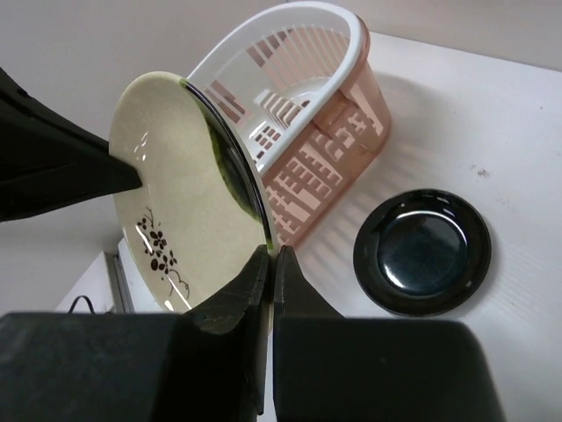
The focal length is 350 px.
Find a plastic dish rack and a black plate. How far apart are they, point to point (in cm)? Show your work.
Plastic dish rack: pixel (290, 76), depth ≈ 60.8 cm
Black plate: pixel (422, 251), depth ≈ 38.6 cm
Gap in the image plane ≈ 31.7 cm
Depth gap = 60.8 - 38.6 = 22.2 cm
Distance = √(gap in the image plane² + depth gap²) = √(31.7² + 22.2²) = 38.7 cm
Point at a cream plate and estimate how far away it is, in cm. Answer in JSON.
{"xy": [198, 219], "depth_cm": 19.6}
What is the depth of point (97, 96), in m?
0.68
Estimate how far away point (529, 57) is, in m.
0.41
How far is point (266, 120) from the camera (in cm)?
64.7
